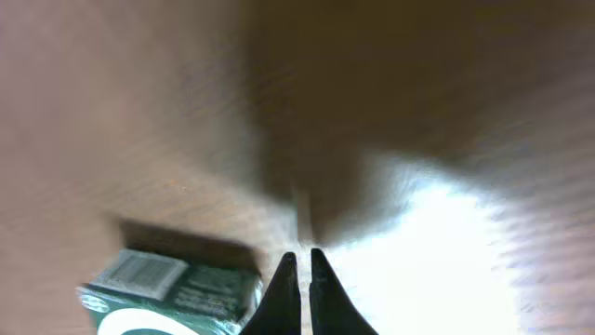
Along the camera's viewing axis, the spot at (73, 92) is ten centimetres out.
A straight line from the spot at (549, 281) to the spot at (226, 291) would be ten centimetres long.
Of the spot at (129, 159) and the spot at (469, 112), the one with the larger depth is the spot at (129, 159).
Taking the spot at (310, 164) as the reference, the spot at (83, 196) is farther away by three centimetres.
